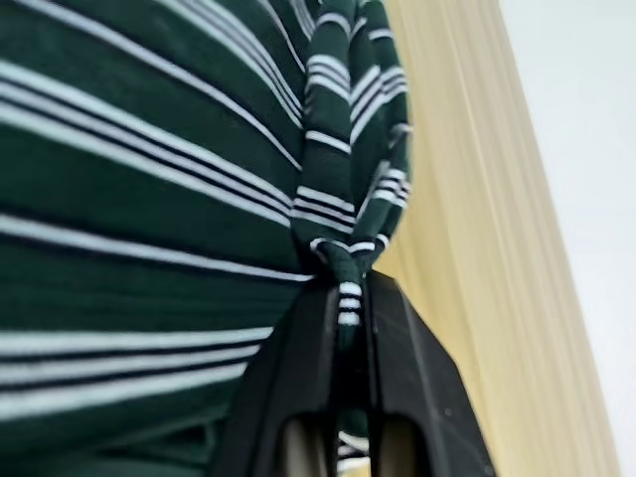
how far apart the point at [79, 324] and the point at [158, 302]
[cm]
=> 2.0 centimeters
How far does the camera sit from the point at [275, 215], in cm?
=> 10.3 centimeters
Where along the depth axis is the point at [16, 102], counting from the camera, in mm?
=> 80 millimeters
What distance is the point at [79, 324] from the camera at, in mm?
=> 83 millimeters
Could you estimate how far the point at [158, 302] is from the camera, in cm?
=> 9.1 centimeters
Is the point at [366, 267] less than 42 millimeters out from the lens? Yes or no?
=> no
